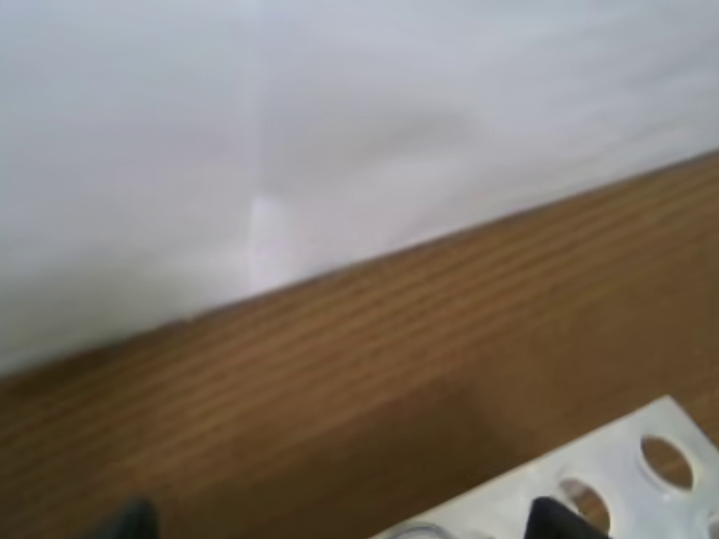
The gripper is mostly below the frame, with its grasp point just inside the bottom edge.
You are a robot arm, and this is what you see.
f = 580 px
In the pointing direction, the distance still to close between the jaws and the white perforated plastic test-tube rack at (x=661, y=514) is 0.042 meters.
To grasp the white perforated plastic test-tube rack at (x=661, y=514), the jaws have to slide right.
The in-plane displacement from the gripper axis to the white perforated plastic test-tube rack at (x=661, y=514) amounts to 0.078 meters to the right and 0.033 meters down.
